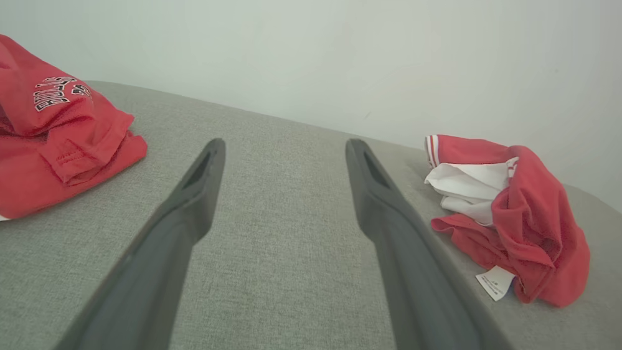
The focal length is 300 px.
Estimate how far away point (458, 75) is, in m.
0.63
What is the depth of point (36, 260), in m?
0.21
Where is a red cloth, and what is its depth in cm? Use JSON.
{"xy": [534, 245], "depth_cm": 25.9}
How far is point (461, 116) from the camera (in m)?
0.68
